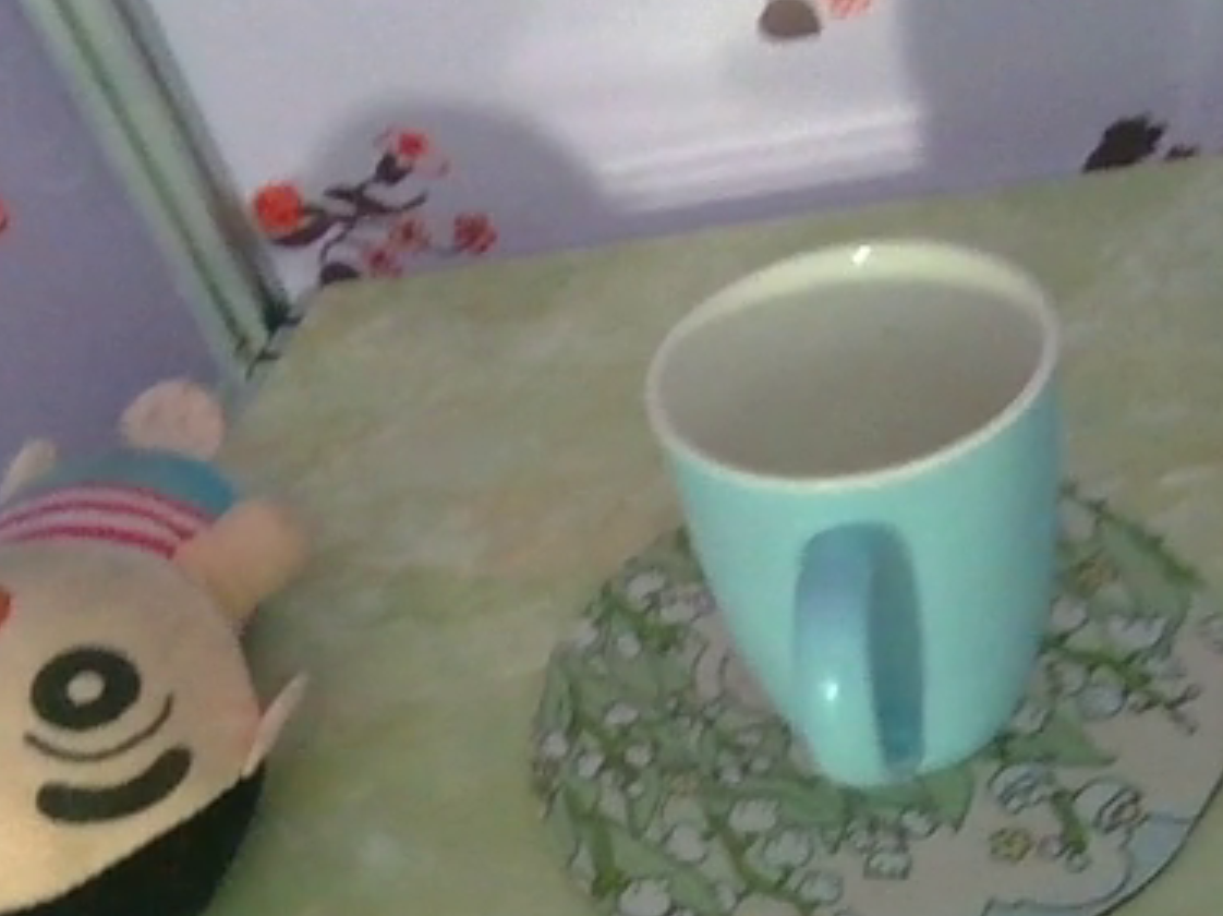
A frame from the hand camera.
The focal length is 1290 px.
[request] With y measured upward from the image's bottom edge, is the y of the pale blue ceramic mug less than the y of the plush toy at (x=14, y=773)?
(A) yes
(B) no
[reply] B
[request] To tow the plush toy further from the centre of the photo, which side of it should the rope be tied to, right or left?
(A) right
(B) left
[reply] B
[request] Name the side of the pale blue ceramic mug where the plush toy isn't, right or left.
(A) right
(B) left
[reply] A
